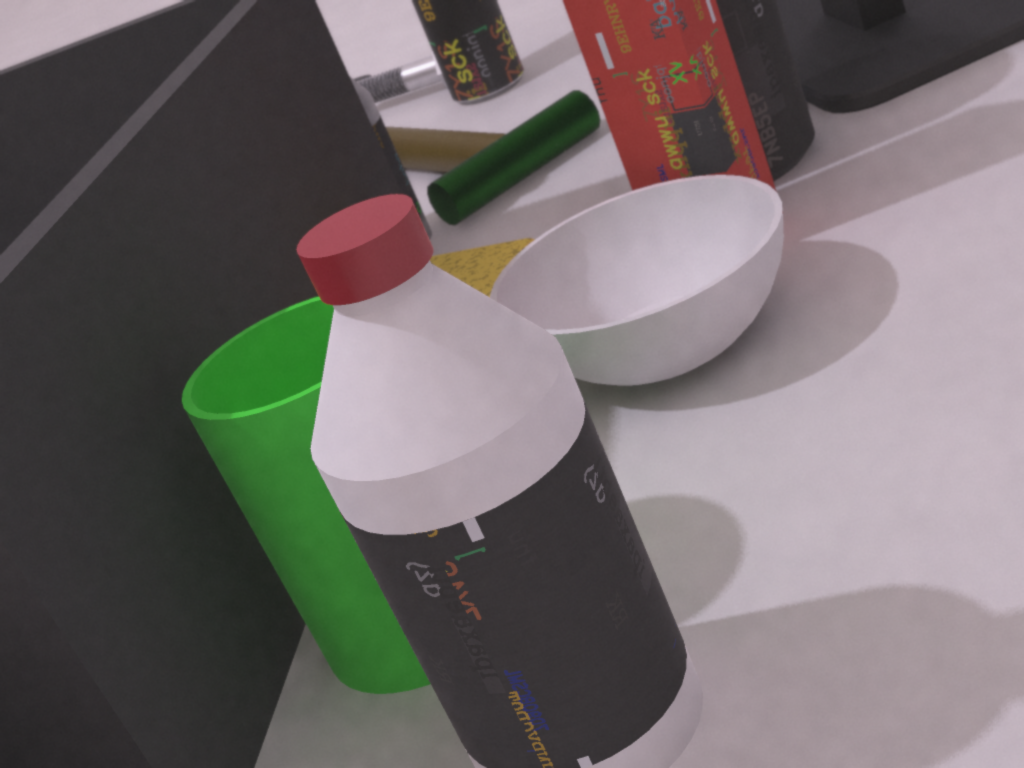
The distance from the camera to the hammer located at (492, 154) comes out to 0.809 metres.
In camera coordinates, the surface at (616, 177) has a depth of 0.779 metres.
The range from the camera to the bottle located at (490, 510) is 0.348 metres.
